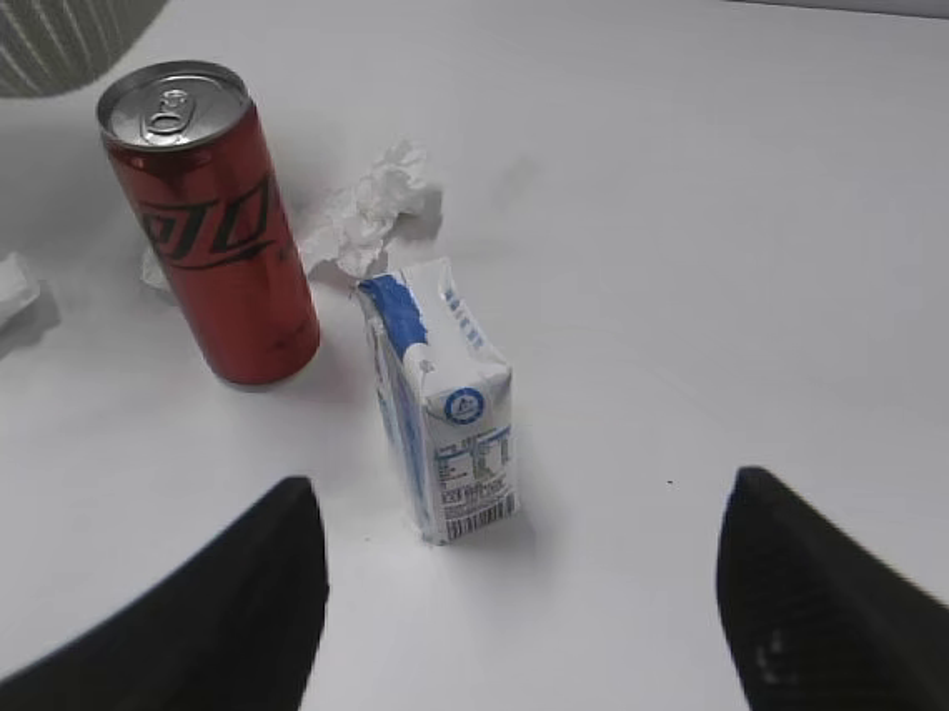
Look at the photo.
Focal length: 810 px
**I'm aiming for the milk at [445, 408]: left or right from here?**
left

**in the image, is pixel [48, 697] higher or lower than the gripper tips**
lower

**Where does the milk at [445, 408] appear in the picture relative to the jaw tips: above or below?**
above

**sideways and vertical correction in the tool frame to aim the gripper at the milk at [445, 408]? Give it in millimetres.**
26 millimetres left; 53 millimetres down

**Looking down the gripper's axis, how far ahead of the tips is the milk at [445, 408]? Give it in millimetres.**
146 millimetres

